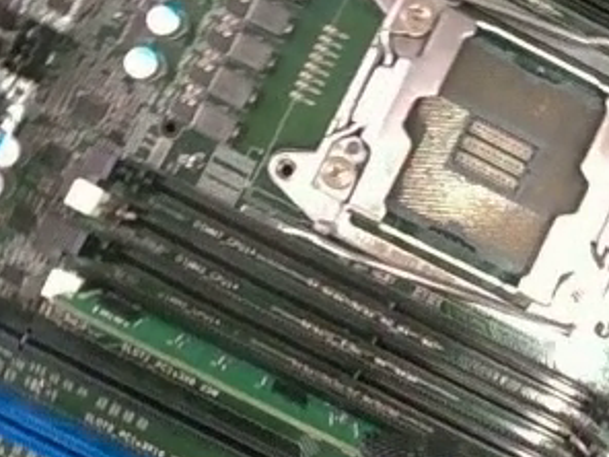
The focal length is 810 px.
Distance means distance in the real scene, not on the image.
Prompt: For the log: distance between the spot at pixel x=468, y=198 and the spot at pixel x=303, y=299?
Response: 5.0 cm.

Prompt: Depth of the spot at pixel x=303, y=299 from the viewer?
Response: 21.3 cm.

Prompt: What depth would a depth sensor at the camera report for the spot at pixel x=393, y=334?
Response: 21.6 cm.

